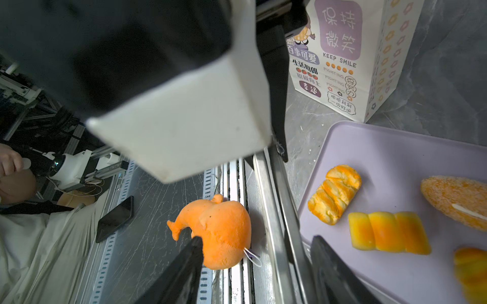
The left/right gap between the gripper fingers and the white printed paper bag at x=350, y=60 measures 16 cm to the right.
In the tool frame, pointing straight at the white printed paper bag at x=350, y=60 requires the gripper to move up.
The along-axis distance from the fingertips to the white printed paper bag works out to 24 cm.
